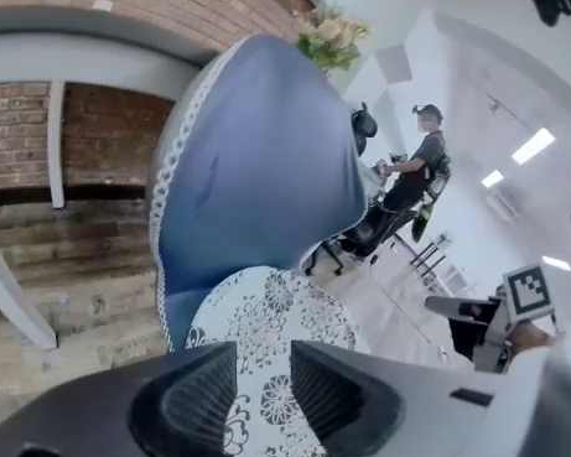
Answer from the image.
(1) Taking depth into account, what's the distance between pixel x=109, y=139 and the cushion at x=271, y=307 in mm? Roughly is fine. Tell me briefly.
Solution: Looks like 1057 mm.
(2) Taking depth into account, what's the distance between pixel x=393, y=333 and pixel x=404, y=327 in mm? Roughly is fine. Tell me briefly.
Solution: Looks like 329 mm.
(3) Taking depth into account, what's the distance between pixel x=100, y=145 and pixel x=364, y=260 in mm? Roughly is fine. Tell me briefly.
Solution: Looks like 2670 mm.
(4) Taking depth into account, what's the distance between pixel x=278, y=309 and pixel x=209, y=191 in mm? Roughly is fine. Tell me briefly.
Solution: Looks like 253 mm.
(5) For the cushion at x=271, y=307 and pixel x=364, y=260, which is farther from the camera? Answer in a sentence.
Solution: Pixel x=364, y=260 is farther.
(6) Need the farther of pixel x=209, y=191 and pixel x=100, y=145 from the camera. Tell me briefly.
Solution: Pixel x=100, y=145, I'd say.
(7) How far is pixel x=278, y=309 from me, looking through this camera in mm? Roughly is fine. Answer in a sentence.
Solution: I'd say 347 mm.
